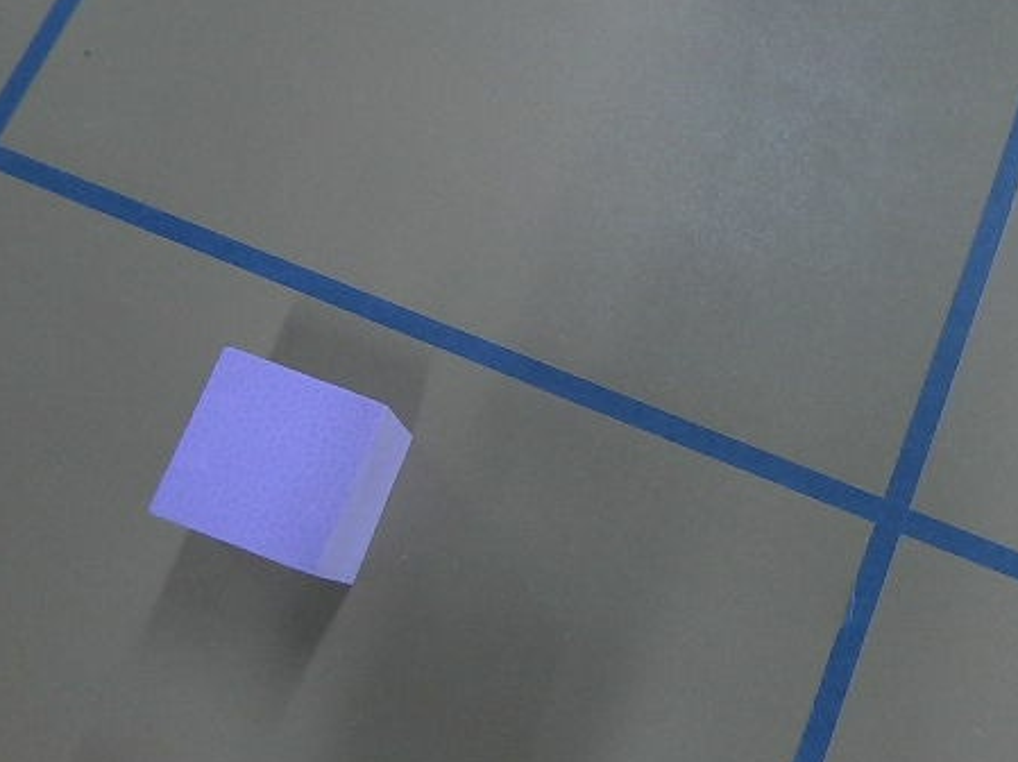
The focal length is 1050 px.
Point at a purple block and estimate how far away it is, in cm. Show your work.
Location: (286, 463)
Endpoints: (187, 428), (384, 503)
Apparent span = sqrt((384 - 187)^2 + (503 - 428)^2) = 211 px
True span ≈ 7.7 cm
Depth = focal length * true span / apparent span = 1050 * 7.7 / 211 = 38.3 cm
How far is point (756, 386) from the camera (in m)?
0.417
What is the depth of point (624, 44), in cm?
45.4
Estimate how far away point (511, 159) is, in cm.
44.2
